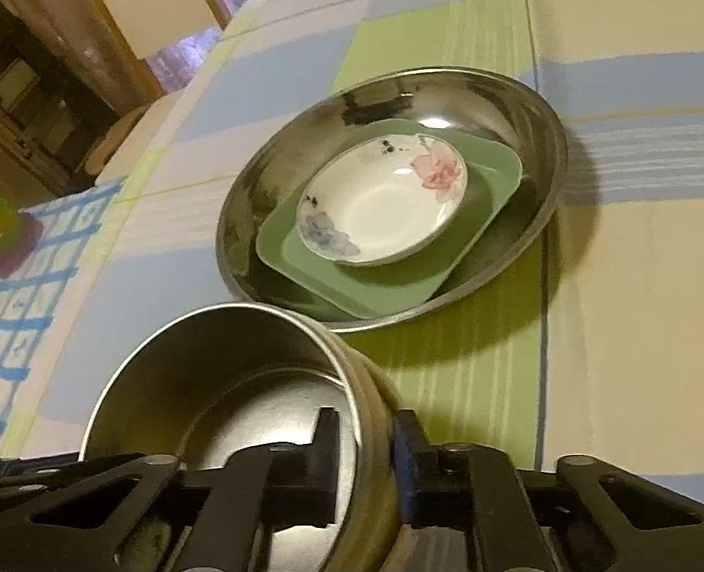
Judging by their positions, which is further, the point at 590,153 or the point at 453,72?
the point at 453,72

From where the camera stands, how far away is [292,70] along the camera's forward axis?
0.520 meters

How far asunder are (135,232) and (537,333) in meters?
0.350

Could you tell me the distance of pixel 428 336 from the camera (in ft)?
0.903

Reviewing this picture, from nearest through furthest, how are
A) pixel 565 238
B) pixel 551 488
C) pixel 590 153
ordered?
pixel 551 488, pixel 565 238, pixel 590 153

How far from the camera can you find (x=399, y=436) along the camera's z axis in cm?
12.2

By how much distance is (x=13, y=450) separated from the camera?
1.162 feet

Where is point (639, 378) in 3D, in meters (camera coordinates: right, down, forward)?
(0.125, 0.040, 0.215)

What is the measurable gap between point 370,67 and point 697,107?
28.1 centimetres

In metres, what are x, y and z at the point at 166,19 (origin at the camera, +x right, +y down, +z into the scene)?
(-0.534, -0.765, 1.388)

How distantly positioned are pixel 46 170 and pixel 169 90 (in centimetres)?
69.7

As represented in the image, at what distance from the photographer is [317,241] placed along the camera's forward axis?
12.68 inches

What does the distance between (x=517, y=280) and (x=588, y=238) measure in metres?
0.045

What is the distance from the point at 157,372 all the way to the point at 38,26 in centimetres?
232.5

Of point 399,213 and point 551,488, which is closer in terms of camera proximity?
point 551,488

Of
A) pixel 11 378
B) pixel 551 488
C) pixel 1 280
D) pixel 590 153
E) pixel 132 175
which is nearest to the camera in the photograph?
pixel 551 488

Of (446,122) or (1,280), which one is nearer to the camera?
(446,122)

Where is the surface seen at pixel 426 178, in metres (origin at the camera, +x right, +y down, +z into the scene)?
(0.046, -0.067, 0.335)

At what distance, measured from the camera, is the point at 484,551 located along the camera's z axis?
64 millimetres

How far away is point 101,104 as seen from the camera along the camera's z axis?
7.070ft

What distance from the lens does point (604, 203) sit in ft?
0.906

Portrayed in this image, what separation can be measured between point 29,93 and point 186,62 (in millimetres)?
748

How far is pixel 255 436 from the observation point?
19.4cm
